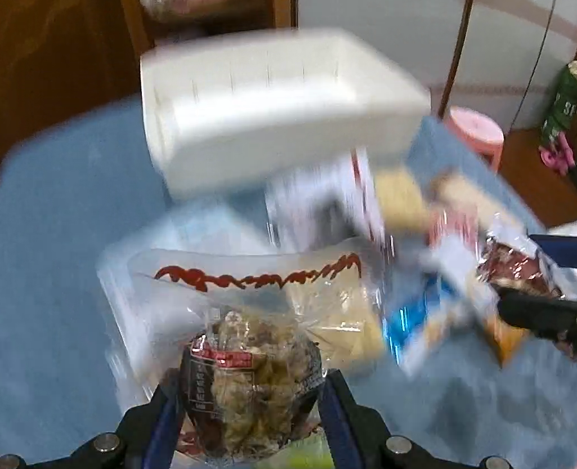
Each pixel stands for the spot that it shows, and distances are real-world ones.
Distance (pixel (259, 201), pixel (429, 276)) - 18.5 cm
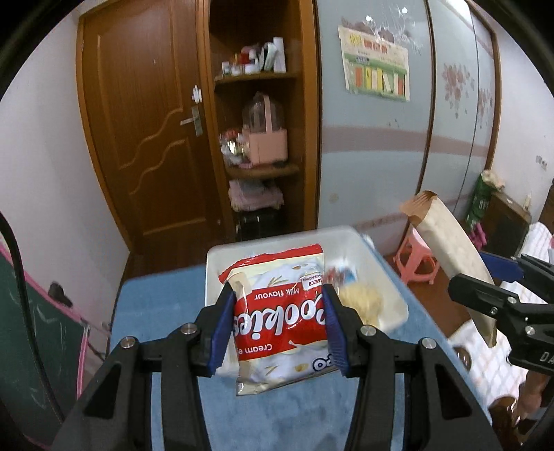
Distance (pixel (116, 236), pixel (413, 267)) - 209.1 cm
